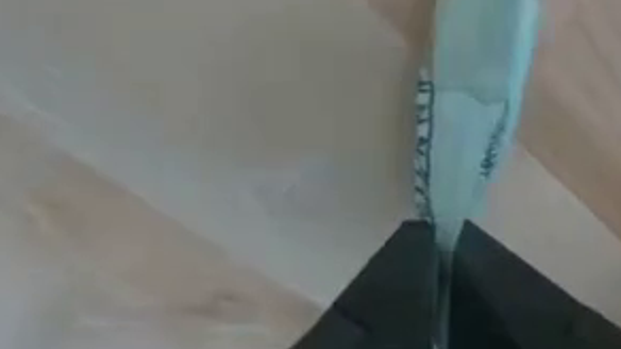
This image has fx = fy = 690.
Prompt: What is the depth value of point [118, 13] (cm)? Leave out the unit.
Response: 9.3

Prompt: I need the actual distance from point [247, 201] to point [118, 13], not the on-screen one. Answer in cm. Leave out the unit.
Response: 3.4

Prompt: Estimate how far from the lens point [247, 201] is. Answer in cm. Leave out the unit.
Response: 11.0

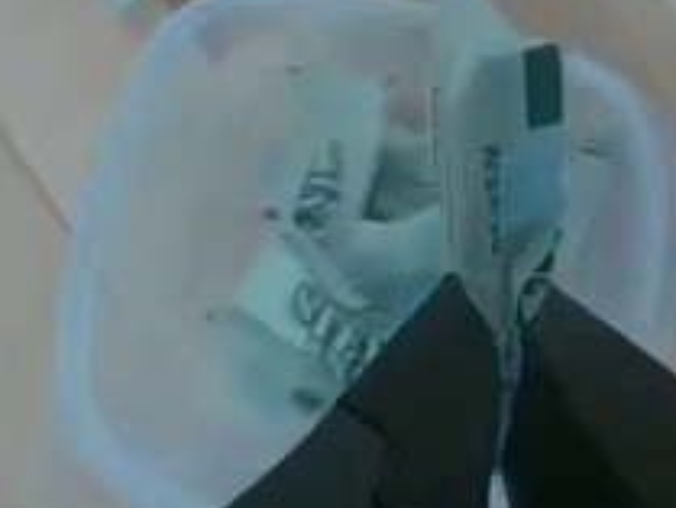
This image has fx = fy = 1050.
Prompt: What is the depth value of point [331, 85] (cm)? Leave out the unit.
Response: 20.2

Prompt: I need the actual distance from point [567, 470] to point [373, 121], not the on-screen one. Answer in cm. Leave out the unit.
Response: 12.1

Prompt: Estimate how far from the lens point [373, 121] is. Answer in cm. Leave out the unit.
Response: 19.3

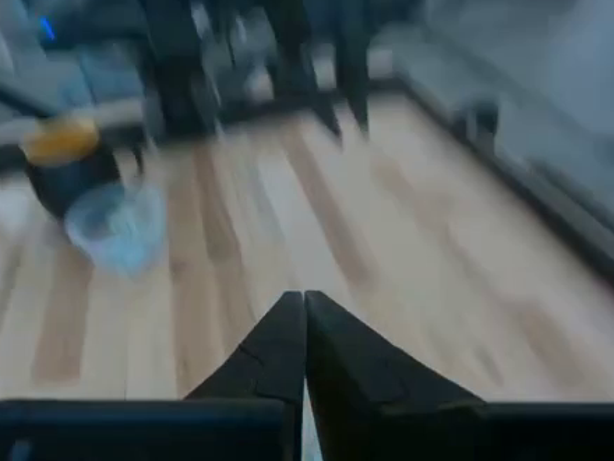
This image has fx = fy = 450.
Prompt: What is the depth value of point [41, 116] (cm)? Leave out the unit.
Response: 63.7

Prompt: I need the actual distance from point [476, 235] to point [218, 319], not the on-screen one. Answer in cm. Leave out the unit.
Response: 28.7

Prompt: Estimate how far from the lens point [476, 235] is. Answer in cm. Leave out the unit.
Response: 50.5

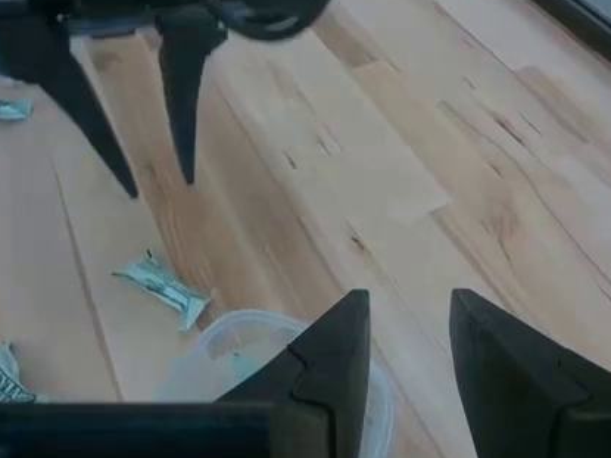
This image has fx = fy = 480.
Prompt: What is the depth value of point [281, 178] (cm)? Leave out the unit.
Response: 32.3

Prompt: I need the actual distance from point [281, 178] to point [385, 271], not the on-screen one. Answer in cm. Leave out the unit.
Response: 9.5

Prompt: Estimate how far from the lens point [189, 99] is. Answer in cm. Leave out the unit.
Response: 24.5

